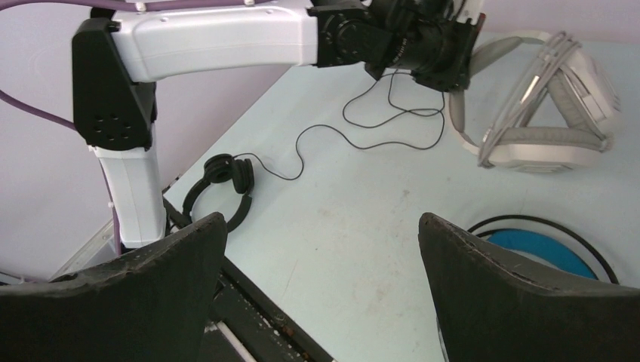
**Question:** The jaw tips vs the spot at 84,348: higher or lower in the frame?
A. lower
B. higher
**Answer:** B.

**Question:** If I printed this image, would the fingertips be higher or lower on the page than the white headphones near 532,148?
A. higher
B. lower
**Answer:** B.

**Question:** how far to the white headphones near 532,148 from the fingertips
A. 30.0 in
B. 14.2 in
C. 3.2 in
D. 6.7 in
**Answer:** B.

